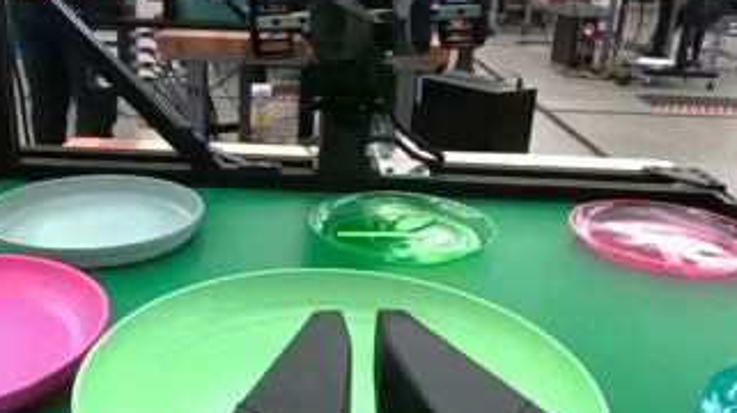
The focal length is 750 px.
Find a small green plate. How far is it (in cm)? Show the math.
Location: (412, 230)
Endpoints: (315, 229), (494, 229)
Span in pixels = 494 - 315 = 179 px
Physical span ≈ 15.5 cm
Depth = focal length · physical span / span in pixels = 750 · 15.5 / 179 = 64.9 cm
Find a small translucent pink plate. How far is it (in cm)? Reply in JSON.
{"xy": [666, 237], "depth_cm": 63.3}
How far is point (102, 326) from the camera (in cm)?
44.8
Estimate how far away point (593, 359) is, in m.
0.46
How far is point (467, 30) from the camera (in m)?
0.59
